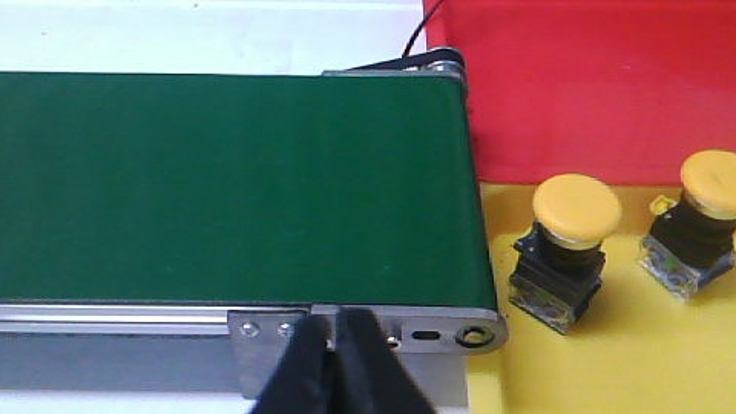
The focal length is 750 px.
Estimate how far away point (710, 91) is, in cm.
51.1
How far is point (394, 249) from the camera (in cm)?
33.0
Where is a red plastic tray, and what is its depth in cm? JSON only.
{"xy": [620, 57], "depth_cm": 53.6}
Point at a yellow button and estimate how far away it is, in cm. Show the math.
Pixel: (575, 207)
Edges: (551, 178), (602, 238)
Size in pixels = sqrt((602 - 551)^2 + (238 - 178)^2) = 79 px
Physical size ≈ 3.6 cm
Distance from the camera = focal length * physical size / size in pixels = 750 * 3.6 / 79 = 34.2 cm
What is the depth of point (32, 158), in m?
0.37
